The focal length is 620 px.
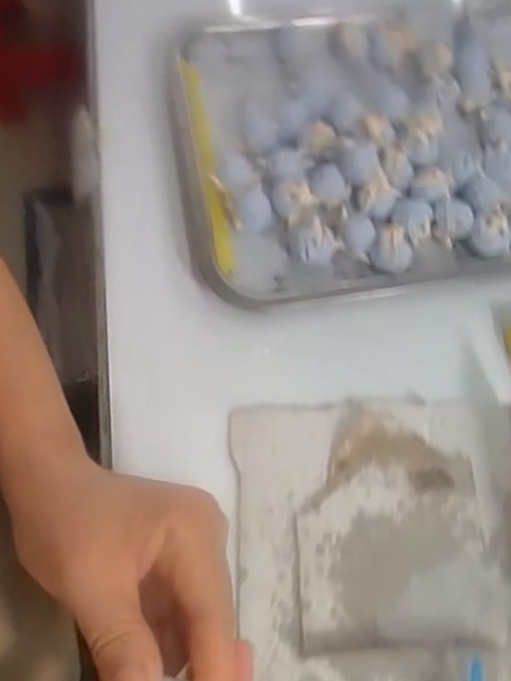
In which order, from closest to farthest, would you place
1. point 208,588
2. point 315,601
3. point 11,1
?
1. point 208,588
2. point 315,601
3. point 11,1

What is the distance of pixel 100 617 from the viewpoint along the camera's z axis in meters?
0.226

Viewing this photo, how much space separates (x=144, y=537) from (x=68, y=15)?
1370mm

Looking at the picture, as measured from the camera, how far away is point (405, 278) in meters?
0.392

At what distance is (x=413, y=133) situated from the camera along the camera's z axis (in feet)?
1.418

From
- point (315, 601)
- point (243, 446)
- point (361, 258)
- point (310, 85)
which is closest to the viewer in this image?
point (315, 601)

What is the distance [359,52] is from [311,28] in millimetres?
44

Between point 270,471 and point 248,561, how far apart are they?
49 mm

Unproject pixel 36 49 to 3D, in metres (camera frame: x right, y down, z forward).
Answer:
(-0.480, -0.650, 1.380)

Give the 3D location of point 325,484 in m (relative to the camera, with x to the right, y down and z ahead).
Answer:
(0.041, 0.079, 0.350)

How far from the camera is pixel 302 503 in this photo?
347 mm

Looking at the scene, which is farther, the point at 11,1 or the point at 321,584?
the point at 11,1

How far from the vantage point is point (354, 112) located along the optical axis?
1.450 ft

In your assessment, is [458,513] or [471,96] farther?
[471,96]

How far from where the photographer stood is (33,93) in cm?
142.7

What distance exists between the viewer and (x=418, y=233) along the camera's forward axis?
409 millimetres

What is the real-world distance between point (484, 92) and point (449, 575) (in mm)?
355

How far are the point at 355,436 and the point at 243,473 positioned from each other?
0.220ft

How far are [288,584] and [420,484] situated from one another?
9.1 centimetres

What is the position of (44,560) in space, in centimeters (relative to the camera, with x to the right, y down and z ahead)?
(-7.6, 7.9, 23.8)

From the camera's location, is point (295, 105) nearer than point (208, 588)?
No

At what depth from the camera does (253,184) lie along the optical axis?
1.364 ft

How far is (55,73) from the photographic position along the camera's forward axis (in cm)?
139.3
